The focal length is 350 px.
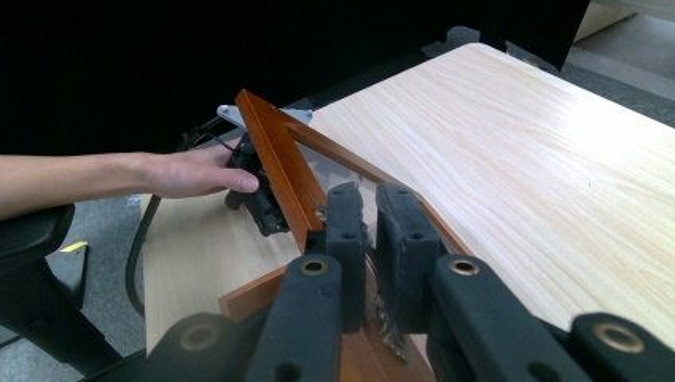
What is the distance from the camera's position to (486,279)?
2.65 inches

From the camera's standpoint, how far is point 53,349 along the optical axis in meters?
0.46

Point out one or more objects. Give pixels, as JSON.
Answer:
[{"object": "clear-paned lid", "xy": [280, 163]}]

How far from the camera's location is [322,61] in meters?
1.04

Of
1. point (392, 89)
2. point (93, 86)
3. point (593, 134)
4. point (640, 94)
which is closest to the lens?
point (593, 134)

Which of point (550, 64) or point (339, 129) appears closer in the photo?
point (339, 129)

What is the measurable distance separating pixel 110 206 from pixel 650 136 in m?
1.89

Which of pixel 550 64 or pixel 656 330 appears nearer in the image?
pixel 656 330

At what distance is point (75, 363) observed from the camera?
0.49 meters

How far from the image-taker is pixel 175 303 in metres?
0.37

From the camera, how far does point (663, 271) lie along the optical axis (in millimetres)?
286

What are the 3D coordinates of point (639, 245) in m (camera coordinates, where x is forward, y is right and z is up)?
(0.303, 0.267, -0.049)

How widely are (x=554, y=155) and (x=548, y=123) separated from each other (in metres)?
0.06

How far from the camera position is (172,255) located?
1.356 ft

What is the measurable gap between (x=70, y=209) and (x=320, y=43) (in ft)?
2.66

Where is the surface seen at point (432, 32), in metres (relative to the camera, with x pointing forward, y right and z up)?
(1.203, 0.333, 0.552)

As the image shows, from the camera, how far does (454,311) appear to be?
6.3 cm
